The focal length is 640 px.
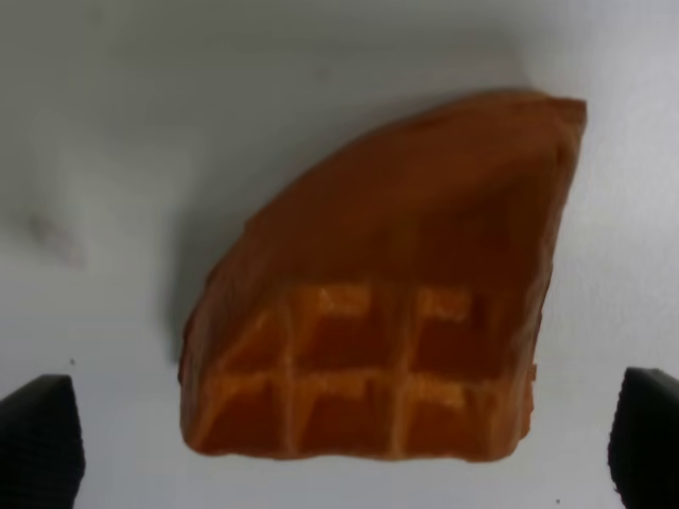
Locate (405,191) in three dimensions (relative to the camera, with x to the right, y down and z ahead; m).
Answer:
(0.011, -0.011, 0.115)

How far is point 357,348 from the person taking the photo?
0.125 m

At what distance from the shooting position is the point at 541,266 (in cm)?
11.5

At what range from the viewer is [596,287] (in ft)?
0.498

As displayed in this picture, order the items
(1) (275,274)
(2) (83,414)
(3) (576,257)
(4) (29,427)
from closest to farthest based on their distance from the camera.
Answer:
1. (4) (29,427)
2. (1) (275,274)
3. (3) (576,257)
4. (2) (83,414)

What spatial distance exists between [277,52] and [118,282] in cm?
7.0

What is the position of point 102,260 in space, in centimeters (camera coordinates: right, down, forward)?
(-5.8, 0.1, 15.8)

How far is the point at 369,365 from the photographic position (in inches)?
4.97

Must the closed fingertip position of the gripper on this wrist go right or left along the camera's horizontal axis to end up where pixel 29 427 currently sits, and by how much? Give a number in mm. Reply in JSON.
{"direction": "left", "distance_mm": 48}

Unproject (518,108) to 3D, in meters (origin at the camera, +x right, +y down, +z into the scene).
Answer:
(0.032, -0.027, 0.118)

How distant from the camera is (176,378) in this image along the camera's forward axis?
0.173m

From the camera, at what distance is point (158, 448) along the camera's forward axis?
185mm

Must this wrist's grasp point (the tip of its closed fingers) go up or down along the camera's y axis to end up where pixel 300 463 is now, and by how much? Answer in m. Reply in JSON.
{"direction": "down", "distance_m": 0.029}

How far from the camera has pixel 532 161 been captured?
0.361 feet

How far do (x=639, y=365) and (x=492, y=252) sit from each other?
7.2 cm

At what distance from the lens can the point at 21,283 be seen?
0.163 m

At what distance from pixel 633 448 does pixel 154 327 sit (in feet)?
0.371

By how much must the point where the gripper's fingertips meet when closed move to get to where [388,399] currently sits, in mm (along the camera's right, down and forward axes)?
(7, -1, 9)

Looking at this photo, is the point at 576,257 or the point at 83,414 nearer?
the point at 576,257

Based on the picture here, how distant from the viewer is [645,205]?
0.142m

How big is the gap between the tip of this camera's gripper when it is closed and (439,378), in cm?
1.8

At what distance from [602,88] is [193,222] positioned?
9.3 cm

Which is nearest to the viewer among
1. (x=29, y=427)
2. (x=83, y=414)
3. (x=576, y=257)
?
(x=29, y=427)

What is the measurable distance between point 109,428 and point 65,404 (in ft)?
0.264

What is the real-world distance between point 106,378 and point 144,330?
20 millimetres

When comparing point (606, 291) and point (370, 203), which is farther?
point (606, 291)

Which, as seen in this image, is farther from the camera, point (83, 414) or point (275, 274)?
point (83, 414)
